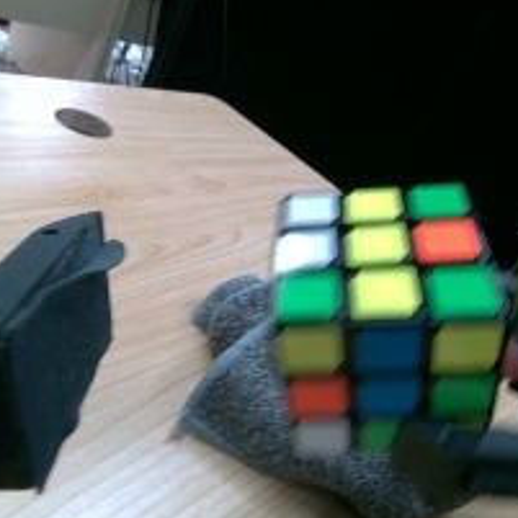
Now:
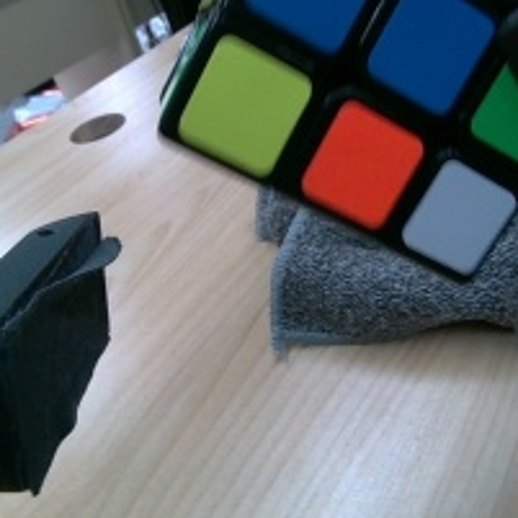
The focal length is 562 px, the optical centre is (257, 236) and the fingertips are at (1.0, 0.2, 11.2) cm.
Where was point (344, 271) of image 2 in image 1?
[272, 400]
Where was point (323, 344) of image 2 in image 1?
[215, 446]
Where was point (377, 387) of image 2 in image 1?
[244, 509]
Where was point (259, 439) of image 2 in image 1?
[130, 501]
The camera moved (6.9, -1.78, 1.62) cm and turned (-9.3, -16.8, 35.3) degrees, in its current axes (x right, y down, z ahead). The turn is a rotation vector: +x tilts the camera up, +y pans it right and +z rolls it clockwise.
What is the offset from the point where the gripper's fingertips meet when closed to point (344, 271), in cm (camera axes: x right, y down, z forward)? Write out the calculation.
In image 1: (272, 400)
Lens distortion: small
Without the rotation = (272, 400) rotated by (9.3, 16.8, -35.3) degrees = (501, 227)
Shift in x = 501 − 344 = 157 px
Pixels from centre = 501 − 257 = 244 px
Depth = (focal length × move right − pixels from centre × move ahead) / shift = (562 × 6.9 − 244 × 1.62) / 157 = (3877.8 − 395.28) / 157 = 3482.52 / 157 = 22.2 cm
Right of the camera = (x − centre x) × depth / focal length = (344 − 257) × 22.2 / 562 = 3.4 cm
Down from the camera = (y − centre y) × depth / focal length = (271 − 236) × 22.2 / 562 = 1.4 cm
Offset = (right, down, depth) − fingertips = (3.4, 1.4, 22.2) − (1.0, 0.2, 11.2) = (2.4, 1.2, 11.0) cm
If I closed now, would that point be between the fingertips? no
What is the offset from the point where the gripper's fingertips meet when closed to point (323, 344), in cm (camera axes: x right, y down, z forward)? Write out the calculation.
In image 1: (215, 446)
Lens distortion: small
Without the rotation = (215, 446) rotated by (9.3, 16.8, -35.3) degrees = (474, 296)
Shift in x = 474 − 323 = 151 px
Pixels from centre = 474 − 257 = 217 px
Depth = (focal length × move right − pixels from centre × move ahead) / shift = (562 × 6.9 − 217 × 1.62) / 151 = (3877.8 − 351.54) / 151 = 3526.26 / 151 = 23.4 cm
Right of the camera = (x − centre x) × depth / focal length = (323 − 257) × 23.4 / 562 = 2.7 cm
Down from the camera = (y − centre y) × depth / focal length = (344 − 236) × 23.4 / 562 = 4.5 cm
Offset = (right, down, depth) − fingertips = (2.7, 4.5, 23.4) − (1.0, 0.2, 11.2) = (1.7, 4.3, 12.2) cm
If I closed now, would that point be between the fingertips? no
